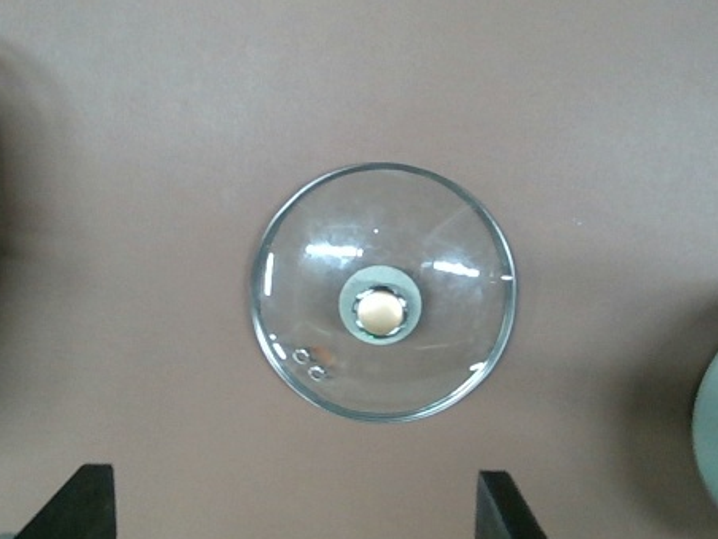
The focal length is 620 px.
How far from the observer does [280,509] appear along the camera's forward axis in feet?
1.97

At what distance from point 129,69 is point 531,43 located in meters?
0.35

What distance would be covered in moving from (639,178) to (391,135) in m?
0.22

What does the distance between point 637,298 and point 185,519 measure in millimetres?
481

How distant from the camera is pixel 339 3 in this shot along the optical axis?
530 mm

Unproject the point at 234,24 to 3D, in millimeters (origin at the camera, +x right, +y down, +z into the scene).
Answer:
(-110, -215, 535)

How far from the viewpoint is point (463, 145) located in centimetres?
54.4

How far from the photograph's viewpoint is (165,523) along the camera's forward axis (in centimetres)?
60.7

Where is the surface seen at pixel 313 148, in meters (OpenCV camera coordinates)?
(-0.041, -0.108, 0.549)

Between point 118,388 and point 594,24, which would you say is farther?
point 118,388

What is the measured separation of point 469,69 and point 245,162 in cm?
21.3

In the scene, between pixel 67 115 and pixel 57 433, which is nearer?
pixel 67 115

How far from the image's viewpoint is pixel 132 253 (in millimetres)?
569

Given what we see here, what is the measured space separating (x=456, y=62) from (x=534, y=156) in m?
0.11

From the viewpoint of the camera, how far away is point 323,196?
554 mm

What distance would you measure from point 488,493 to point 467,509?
49.0cm

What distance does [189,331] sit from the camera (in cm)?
57.8

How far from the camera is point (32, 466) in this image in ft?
1.98

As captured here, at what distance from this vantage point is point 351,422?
1.917ft

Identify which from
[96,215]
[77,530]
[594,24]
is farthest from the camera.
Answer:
[96,215]

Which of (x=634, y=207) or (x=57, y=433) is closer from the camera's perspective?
(x=634, y=207)

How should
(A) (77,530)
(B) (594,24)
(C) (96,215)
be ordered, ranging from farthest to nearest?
(C) (96,215) → (B) (594,24) → (A) (77,530)

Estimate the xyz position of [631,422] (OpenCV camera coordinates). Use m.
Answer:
(0.251, 0.141, 0.575)
